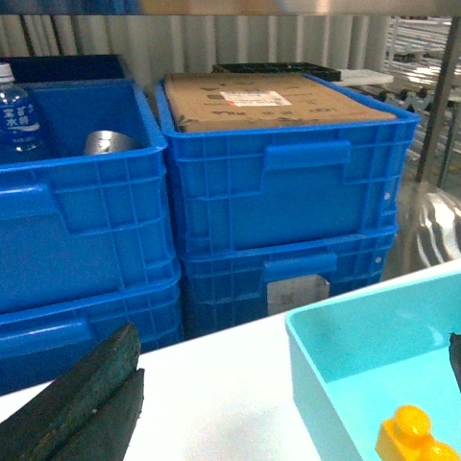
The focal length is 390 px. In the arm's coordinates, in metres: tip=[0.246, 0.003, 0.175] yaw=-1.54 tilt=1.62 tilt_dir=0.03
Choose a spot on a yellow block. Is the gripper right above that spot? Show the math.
Yellow block: pixel (417, 438)
Where the gripper would land: below the picture
Error right in the picture ≈ 0.099 m
Error up in the picture ≈ 0.102 m
Picture right, in the arm's axes = (cos(yaw), sin(yaw)) = (cos(-1.54), sin(-1.54)) = (0.031, -1.000)
Picture up, in the arm's axes = (-sin(yaw), cos(yaw)) = (1.000, 0.031)
Move = error right × picture right + error up × picture up = 0.099 × (0.031, -1.000) + 0.102 × (1.000, 0.031) = (0.105, -0.096) m
Goal = tip + move = (0.246, 0.003) + (0.105, -0.096) = (0.351, -0.093) m
Length of the move = √(0.105² + (-0.096)²) = 0.142 m
Lined up (within 0.02 m)? 0.142 ≥ 0.02, so no
